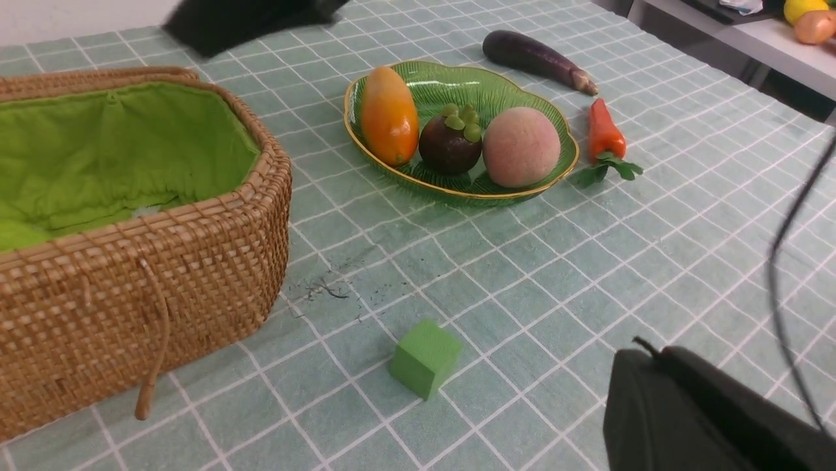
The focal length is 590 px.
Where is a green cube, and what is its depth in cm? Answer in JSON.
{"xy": [426, 358], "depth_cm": 40.6}
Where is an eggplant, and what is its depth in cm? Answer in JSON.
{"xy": [535, 57], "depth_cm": 83.8}
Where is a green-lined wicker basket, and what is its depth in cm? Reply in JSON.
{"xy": [131, 288], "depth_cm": 33.3}
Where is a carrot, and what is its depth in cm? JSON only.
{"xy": [604, 131], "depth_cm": 67.7}
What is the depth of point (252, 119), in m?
0.421
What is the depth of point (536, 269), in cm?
56.4
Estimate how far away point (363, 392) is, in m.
0.427
